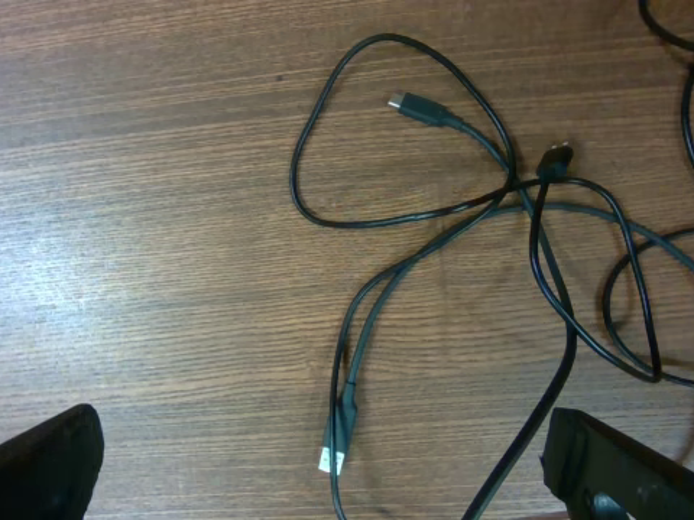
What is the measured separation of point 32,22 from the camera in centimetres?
26.1

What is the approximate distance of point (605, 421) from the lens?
0.827 feet

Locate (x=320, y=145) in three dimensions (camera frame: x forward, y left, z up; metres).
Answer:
(0.258, 0.015, 0.063)

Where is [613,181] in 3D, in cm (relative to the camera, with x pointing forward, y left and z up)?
(25.7, -14.4, 4.3)

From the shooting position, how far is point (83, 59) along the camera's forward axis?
260mm

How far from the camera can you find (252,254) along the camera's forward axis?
0.256 meters

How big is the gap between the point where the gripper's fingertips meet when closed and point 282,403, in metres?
0.167

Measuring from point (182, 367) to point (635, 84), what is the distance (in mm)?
292

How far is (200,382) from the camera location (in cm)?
25.3

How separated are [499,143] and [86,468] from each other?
24.1 cm

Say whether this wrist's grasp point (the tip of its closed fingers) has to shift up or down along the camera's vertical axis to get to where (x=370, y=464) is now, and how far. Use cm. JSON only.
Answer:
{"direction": "down", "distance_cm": 7.5}

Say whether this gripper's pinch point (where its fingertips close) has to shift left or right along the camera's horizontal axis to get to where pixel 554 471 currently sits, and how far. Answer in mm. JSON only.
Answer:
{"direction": "right", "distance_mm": 46}

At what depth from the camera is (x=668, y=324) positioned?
254mm

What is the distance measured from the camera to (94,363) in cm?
25.4

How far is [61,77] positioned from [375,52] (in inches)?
7.04

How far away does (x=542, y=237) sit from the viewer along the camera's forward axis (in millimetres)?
255

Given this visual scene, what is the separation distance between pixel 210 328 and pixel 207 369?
0.072 ft

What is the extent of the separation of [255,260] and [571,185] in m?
0.177

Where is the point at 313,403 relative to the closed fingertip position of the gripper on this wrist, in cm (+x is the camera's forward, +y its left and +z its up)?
(15.8, 1.5, -4.3)

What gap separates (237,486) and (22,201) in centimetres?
19.9

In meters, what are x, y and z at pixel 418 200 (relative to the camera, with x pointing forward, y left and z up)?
(0.257, -0.039, 0.033)

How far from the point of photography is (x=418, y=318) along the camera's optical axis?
0.835 ft
